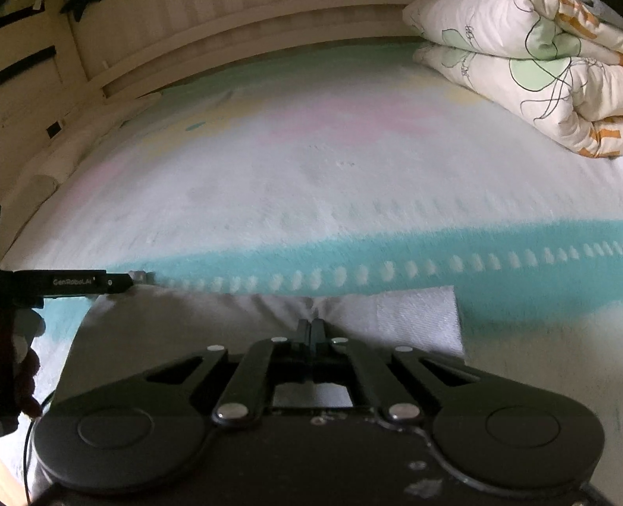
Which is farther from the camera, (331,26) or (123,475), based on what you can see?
(331,26)

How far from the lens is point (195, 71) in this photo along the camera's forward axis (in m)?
0.877

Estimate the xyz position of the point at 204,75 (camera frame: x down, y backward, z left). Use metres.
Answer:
(-0.663, -0.886, 0.397)

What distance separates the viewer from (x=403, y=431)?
0.162ft

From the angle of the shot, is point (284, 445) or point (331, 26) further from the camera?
point (331, 26)

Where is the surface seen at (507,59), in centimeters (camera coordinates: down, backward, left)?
(-29.5, -28.8, -29.1)

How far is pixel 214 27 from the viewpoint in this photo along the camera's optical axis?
2.506 feet

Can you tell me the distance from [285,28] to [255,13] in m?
0.121

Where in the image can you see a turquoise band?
(488, 250)

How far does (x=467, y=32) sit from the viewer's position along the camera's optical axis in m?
0.315

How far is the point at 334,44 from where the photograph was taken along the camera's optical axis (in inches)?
32.02

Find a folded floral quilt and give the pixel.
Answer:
(527, 69)

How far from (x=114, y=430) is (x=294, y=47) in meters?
1.084

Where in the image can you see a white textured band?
(418, 312)

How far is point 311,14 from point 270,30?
0.504 ft

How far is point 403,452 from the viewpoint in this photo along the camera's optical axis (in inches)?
1.71

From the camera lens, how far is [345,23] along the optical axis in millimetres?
757

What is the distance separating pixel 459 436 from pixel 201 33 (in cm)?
119.1

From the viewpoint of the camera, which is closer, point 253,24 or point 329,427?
point 329,427

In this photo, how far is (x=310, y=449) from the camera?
46mm
